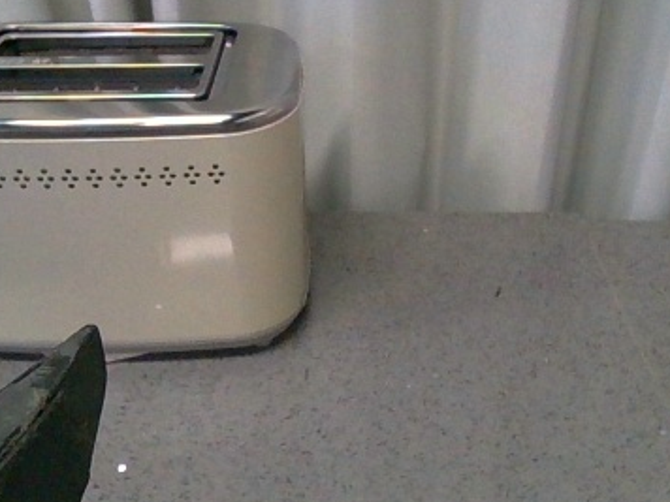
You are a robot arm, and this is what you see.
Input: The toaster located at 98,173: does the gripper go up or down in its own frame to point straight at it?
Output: down
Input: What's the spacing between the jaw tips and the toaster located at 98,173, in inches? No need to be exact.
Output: 13 in
